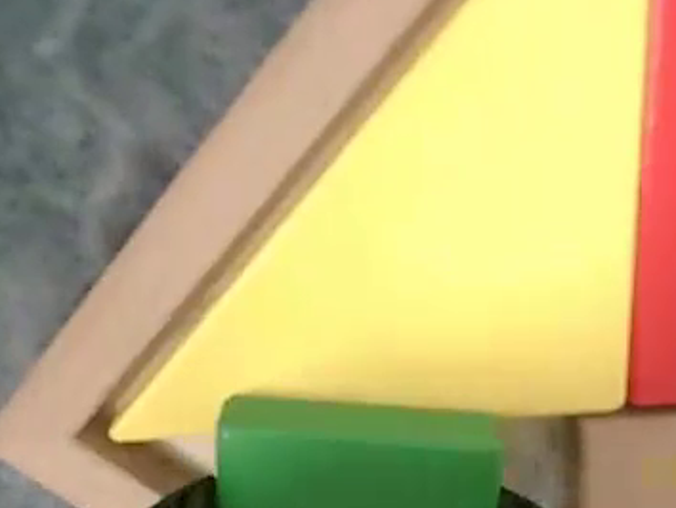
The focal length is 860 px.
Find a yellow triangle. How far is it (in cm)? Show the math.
Position in the image: (447, 268)
Edge pixels: (345, 147), (625, 380)
Apparent size = √((625 - 345)² + (380 - 147)²) = 364 px
Real size ≈ 4.6 cm
Depth = focal length × real size / apparent size = 860 × 4.6 / 364 = 10.9 cm
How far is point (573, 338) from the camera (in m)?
0.109
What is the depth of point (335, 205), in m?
0.102
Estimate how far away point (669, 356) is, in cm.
10.9
